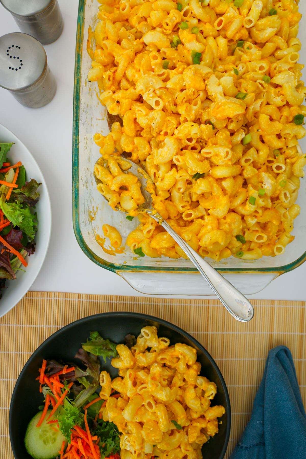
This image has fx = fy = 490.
Prompt: What's the depth to the metal serving spoon?
1) 66.5 cm
2) 31.5 cm
3) 45.8 cm
4) 21.7 cm
Response: 3

Prompt: How much is the distance from the shredded carrot at (60, 400) to the metal serving spoon at (200, 263)?
1) 48.8 cm
2) 33.2 cm
3) 15.4 cm
4) 22.6 cm
Response: 4

Prompt: Say the depth of the shredded carrot at (60, 400).
1) 34.9 cm
2) 53.6 cm
Response: 2

Prompt: I'd like the distance from the camera to the spot at pixel (299, 250).
1) 50.3 cm
2) 34.3 cm
Response: 1

Prompt: Estimate, in the real 3D scene, the distance from the spot at pixel (49, 140) to the spot at pixel (299, 250).
1) 19.1 cm
2) 30.7 cm
Response: 2

Prompt: How far does the camera sit from the spot at pixel (117, 131)?
1) 7.1 cm
2) 13.7 cm
3) 26.4 cm
4) 50.6 cm
Response: 4

Prompt: ok so the spot at pixel (268, 182) and the spot at pixel (49, 140), which one is further away from the camera in this shot
1) the spot at pixel (268, 182)
2) the spot at pixel (49, 140)
Response: 2

Prompt: What's the spatial distance between the spot at pixel (268, 182) and the spot at pixel (117, 131)?
1) 37.8 cm
2) 10.5 cm
3) 24.7 cm
4) 16.1 cm
Response: 4

